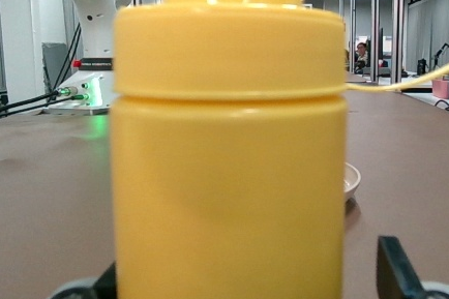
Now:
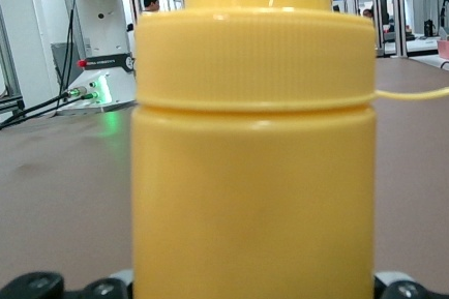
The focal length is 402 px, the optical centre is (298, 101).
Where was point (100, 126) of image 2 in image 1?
[88, 128]
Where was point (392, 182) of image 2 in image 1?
[393, 212]
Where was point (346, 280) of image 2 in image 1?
moved
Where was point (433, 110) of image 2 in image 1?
[431, 145]
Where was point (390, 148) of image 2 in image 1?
[389, 178]
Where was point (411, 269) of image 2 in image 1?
out of view
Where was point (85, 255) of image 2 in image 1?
[67, 258]
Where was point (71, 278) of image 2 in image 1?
[51, 282]
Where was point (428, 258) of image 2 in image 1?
hidden
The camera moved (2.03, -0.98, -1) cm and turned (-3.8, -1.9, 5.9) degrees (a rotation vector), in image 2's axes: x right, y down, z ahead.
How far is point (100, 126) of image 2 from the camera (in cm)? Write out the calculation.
In image 1: (88, 128)
Lens distortion: small
With the camera's turn undone = (88, 128) rotated by (3.8, 1.9, -5.9) degrees = (108, 121)
Disparity in x = 108 − 100 = 8 px, too small to triangulate
Estimated depth ≈ 86.7 cm
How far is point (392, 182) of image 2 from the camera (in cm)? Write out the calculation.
In image 1: (393, 212)
Lens distortion: small
With the camera's turn undone = (393, 212) rotated by (3.8, 1.9, -5.9) degrees = (415, 174)
Disparity in x = 415 − 392 = 23 px
Pixels from centre = 415 − 298 = 117 px
Depth = (focal length × move right − pixels from centre × move ahead) ÷ disparity = (402 × 2.03 − 117 × (-1)) ÷ 23 = (816.06 − (-117)) ÷ 23 = 933.06 ÷ 23 = 40.6 cm
